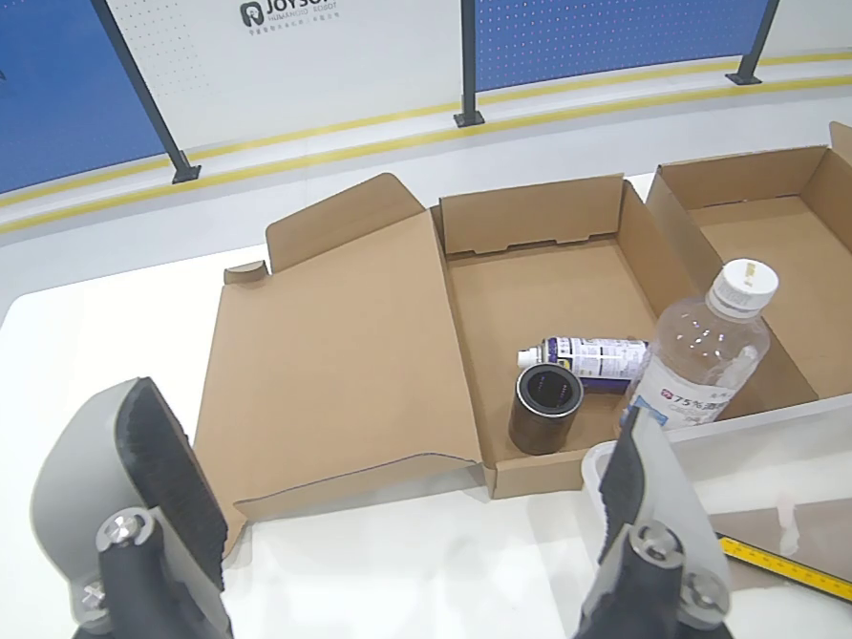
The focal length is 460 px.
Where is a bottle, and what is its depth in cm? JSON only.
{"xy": [708, 345], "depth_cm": 27.7}
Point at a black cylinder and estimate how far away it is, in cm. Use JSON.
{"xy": [546, 394], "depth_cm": 37.5}
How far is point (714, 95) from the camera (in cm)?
212.2
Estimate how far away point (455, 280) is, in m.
0.53
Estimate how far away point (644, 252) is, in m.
0.48
